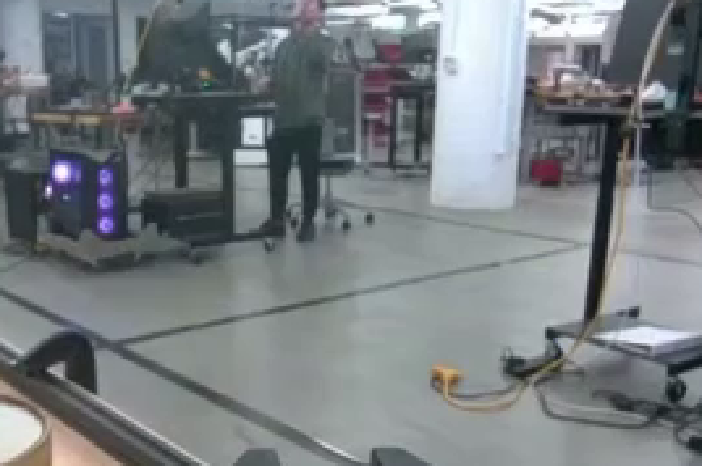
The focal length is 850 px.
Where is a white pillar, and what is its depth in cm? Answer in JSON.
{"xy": [475, 40], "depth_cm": 506.6}
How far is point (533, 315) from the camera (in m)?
3.89
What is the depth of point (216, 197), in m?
4.86
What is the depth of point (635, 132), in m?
2.89
